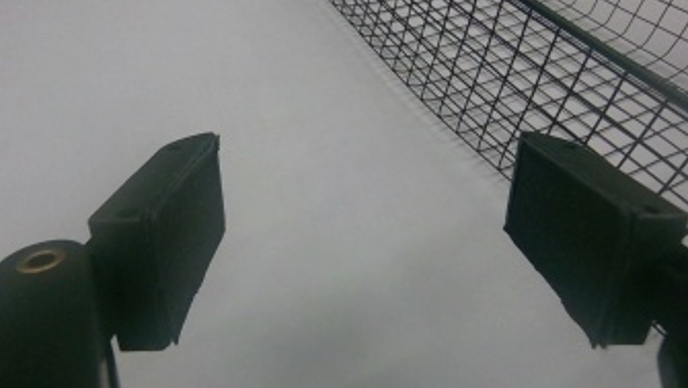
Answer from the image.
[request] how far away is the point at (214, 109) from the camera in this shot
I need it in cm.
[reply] I'd estimate 23.2 centimetres.
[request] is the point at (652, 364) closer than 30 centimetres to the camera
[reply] yes
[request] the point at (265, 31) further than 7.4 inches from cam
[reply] yes
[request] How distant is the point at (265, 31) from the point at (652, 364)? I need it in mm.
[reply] They're about 258 millimetres apart.
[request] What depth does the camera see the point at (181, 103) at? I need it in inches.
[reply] Looks like 9.2 inches.
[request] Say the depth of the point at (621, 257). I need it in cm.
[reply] Around 7.3 centimetres.
